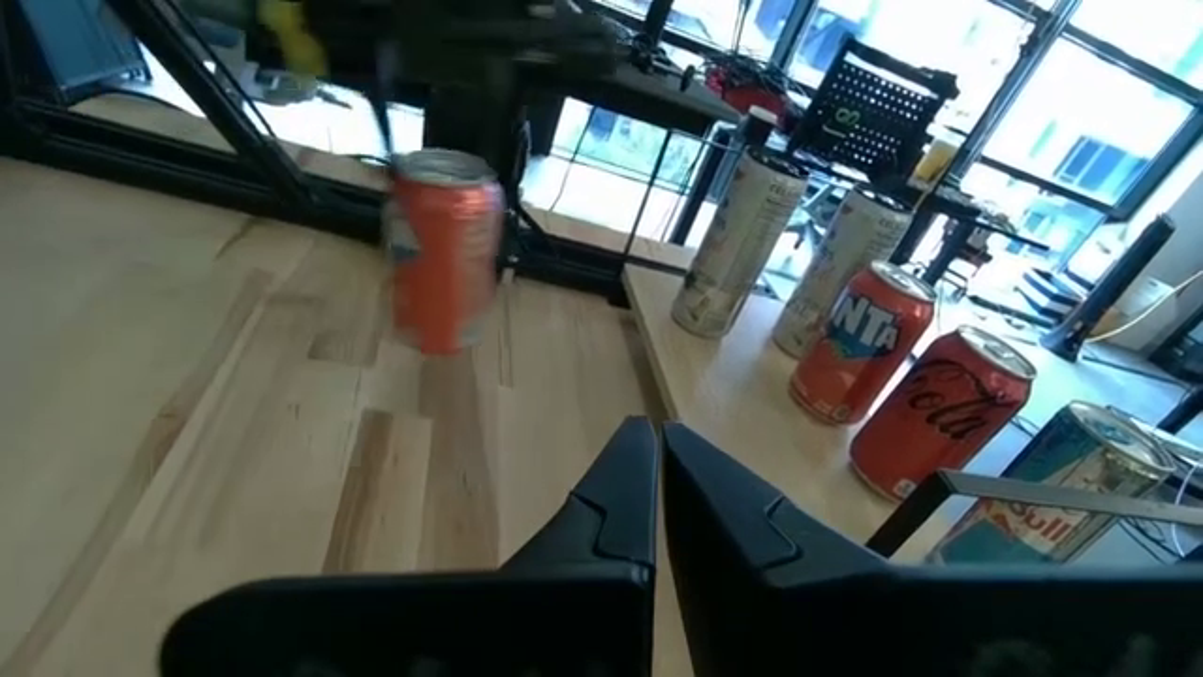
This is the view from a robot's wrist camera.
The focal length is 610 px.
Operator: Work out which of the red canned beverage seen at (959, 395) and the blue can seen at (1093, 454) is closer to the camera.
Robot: the blue can
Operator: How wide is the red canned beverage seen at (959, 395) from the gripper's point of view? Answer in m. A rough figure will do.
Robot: approximately 0.06 m
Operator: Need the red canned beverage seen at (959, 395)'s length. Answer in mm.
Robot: approximately 129 mm
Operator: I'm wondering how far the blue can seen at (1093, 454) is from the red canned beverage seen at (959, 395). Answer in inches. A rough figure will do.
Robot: approximately 3 in
